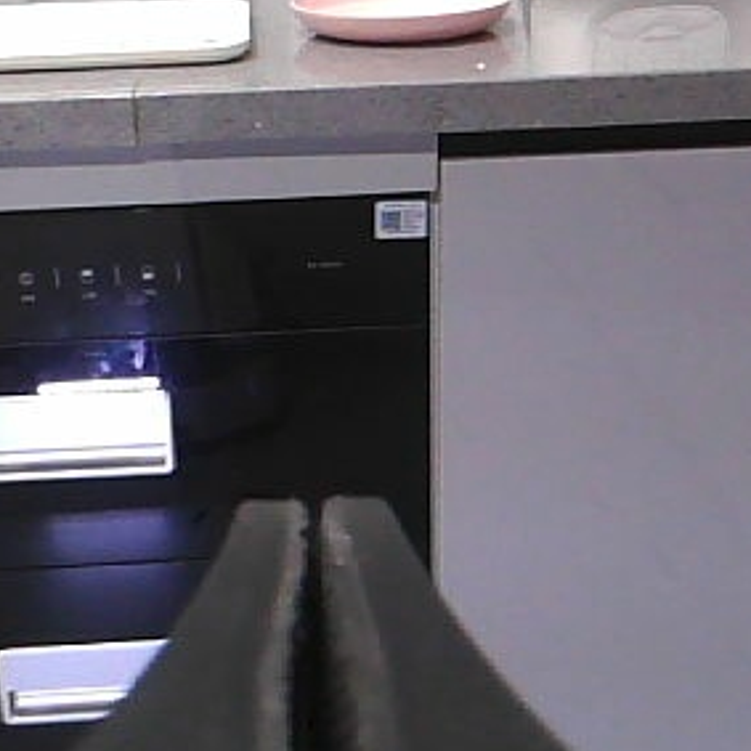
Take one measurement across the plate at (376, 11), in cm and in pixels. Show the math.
Real size ≈ 17.7 cm
Edges: (295, 11), (502, 11)
Apparent size = 502 − 295 = 207 px
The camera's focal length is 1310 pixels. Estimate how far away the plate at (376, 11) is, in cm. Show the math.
Depth = focal length × real size / apparent size = 1310 × 17.7 / 207 = 112.0 cm
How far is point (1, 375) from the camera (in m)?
1.07
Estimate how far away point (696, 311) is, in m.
1.05
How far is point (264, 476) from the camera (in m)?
1.11
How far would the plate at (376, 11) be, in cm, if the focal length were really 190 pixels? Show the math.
Depth = focal length × real size / apparent size = 190 × 17.7 / 207 = 16.2 cm
